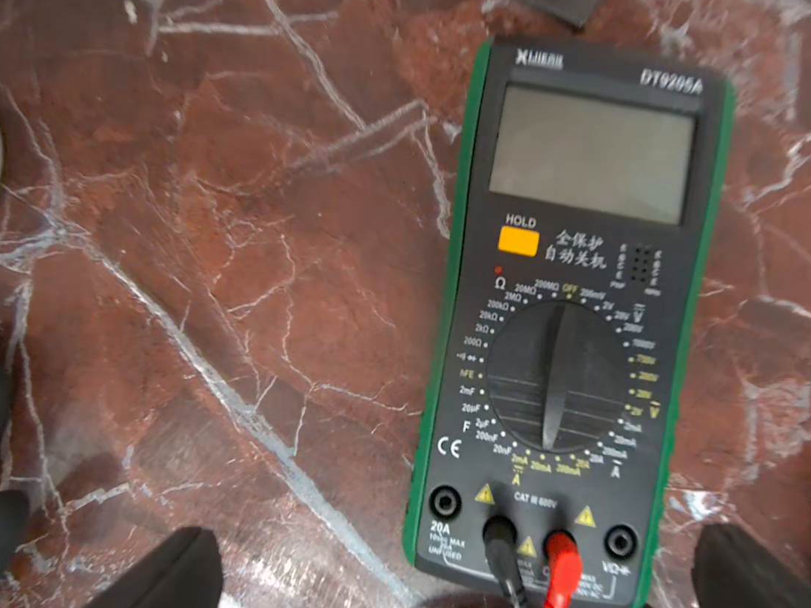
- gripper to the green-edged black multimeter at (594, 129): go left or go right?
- right
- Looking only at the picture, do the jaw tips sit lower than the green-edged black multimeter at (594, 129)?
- yes
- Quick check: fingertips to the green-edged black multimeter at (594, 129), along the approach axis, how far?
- 103 millimetres
